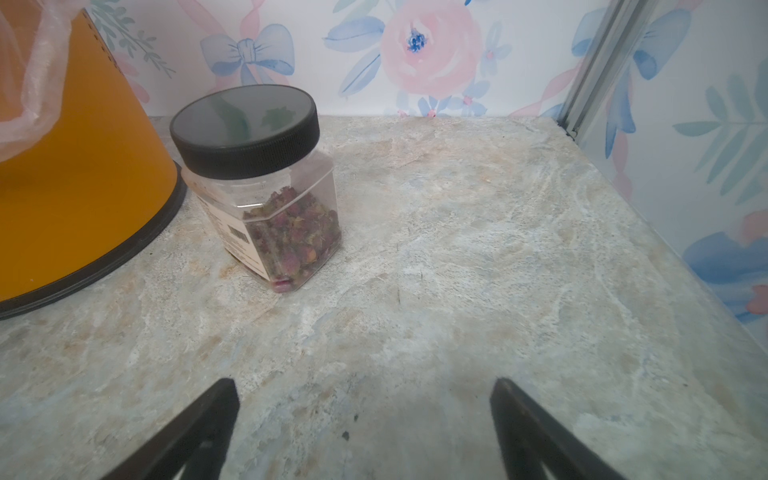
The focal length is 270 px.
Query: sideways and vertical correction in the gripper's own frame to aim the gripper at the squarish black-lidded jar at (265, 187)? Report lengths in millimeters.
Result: Left by 60 millimeters, up by 44 millimeters.
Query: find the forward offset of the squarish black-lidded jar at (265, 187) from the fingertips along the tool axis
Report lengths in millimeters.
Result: Approx. 88 millimeters.
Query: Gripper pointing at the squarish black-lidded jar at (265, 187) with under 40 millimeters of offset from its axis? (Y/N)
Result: N
